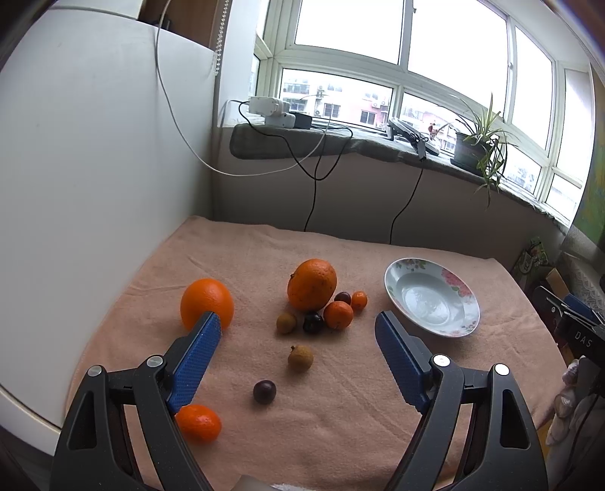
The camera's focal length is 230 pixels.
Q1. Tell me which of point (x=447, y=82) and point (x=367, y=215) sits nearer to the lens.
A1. Looks like point (x=367, y=215).

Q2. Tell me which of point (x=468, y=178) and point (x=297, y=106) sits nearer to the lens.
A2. Looks like point (x=468, y=178).

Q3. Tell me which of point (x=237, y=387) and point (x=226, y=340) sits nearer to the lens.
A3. Looks like point (x=237, y=387).

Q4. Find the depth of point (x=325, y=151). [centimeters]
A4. 50.9 centimeters.

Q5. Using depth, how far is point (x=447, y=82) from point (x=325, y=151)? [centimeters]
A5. Around 123.4 centimeters, point to point.

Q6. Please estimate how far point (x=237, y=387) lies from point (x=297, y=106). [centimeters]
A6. Approximately 133.4 centimeters.

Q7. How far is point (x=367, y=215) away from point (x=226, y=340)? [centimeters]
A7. Around 47.0 centimeters, point to point.

